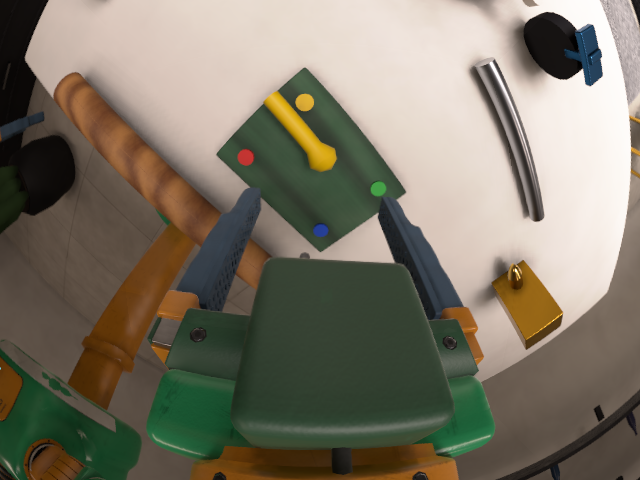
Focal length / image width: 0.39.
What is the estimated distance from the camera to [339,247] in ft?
0.97

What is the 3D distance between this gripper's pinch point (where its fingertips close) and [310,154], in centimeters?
6.2

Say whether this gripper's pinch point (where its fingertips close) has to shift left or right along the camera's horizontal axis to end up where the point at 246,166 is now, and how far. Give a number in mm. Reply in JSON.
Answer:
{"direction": "left", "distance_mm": 73}

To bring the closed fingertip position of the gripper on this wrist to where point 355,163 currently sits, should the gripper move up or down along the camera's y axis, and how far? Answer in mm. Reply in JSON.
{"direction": "up", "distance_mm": 48}

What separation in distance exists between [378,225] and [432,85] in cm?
16.3

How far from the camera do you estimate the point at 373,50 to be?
0.17 m

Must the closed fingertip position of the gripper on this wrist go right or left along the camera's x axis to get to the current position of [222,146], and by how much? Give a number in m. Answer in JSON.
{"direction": "left", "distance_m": 0.095}

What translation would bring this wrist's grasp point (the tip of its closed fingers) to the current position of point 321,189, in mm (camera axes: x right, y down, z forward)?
(1, -25, 79)

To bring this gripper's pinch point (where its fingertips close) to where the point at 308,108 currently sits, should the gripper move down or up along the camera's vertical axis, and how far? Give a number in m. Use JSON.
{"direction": "up", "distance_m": 0.090}

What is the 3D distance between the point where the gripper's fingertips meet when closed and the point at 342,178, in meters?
0.08

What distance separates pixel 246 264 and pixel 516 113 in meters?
0.33

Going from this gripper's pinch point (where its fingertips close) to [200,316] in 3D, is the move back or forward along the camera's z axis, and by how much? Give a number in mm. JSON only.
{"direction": "back", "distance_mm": 106}

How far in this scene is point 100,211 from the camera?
1.09 metres

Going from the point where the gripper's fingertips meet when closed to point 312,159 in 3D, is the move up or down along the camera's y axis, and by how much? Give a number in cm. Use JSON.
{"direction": "up", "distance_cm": 4.3}

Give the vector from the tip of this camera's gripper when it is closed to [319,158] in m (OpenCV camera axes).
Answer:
(-0.001, -0.043, 0.036)

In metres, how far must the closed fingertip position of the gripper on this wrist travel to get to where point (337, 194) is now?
0.09

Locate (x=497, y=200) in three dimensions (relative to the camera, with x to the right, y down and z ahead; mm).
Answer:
(224, -50, 258)

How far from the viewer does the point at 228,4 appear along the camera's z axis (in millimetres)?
144

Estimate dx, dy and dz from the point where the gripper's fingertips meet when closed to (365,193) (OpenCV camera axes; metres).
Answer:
(0.046, -0.022, 0.082)

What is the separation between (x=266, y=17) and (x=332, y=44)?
0.07 metres
